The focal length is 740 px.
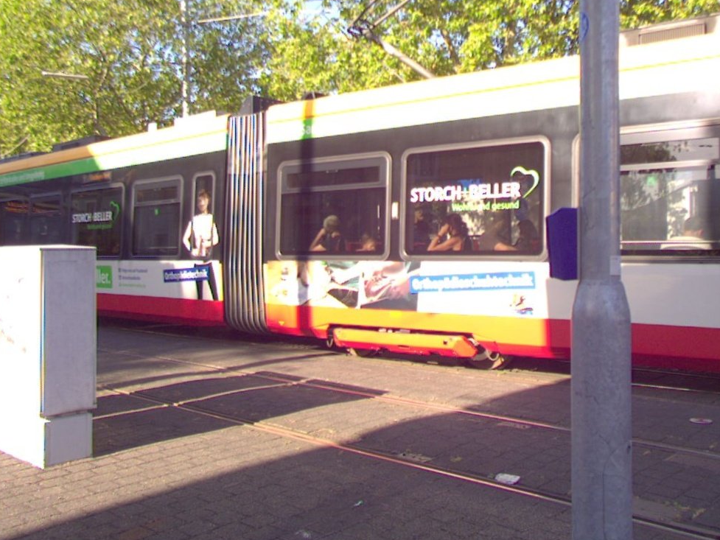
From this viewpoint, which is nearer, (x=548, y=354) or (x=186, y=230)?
(x=548, y=354)

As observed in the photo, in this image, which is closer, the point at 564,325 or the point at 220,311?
the point at 564,325

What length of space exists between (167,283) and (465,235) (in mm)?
5408

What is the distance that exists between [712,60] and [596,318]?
2.53 m

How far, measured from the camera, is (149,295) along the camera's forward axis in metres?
11.9

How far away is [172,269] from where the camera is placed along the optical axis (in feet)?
37.5

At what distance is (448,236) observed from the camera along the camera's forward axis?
26.5 ft

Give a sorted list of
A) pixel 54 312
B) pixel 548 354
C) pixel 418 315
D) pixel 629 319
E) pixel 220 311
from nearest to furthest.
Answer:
pixel 54 312 < pixel 629 319 < pixel 548 354 < pixel 418 315 < pixel 220 311

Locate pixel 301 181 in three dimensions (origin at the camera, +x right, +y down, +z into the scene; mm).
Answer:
(-768, -1137, 9737)

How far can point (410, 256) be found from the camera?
844 cm

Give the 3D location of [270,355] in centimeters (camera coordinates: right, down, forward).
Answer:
(-116, 109, 977)

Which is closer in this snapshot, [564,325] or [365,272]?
[564,325]

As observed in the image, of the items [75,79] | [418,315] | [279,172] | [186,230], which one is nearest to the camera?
[418,315]

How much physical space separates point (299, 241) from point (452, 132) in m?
2.63

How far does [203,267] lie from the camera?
10.9 m

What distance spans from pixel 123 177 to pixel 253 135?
3.63m

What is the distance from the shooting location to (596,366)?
8.53 meters

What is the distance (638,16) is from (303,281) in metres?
7.73

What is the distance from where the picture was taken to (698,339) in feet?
21.3

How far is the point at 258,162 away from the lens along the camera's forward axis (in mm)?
10154

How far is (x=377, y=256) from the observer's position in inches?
340

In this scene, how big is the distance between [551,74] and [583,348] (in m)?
2.71

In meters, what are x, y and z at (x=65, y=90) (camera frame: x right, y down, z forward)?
(-12.56, -7.48, 32.04)
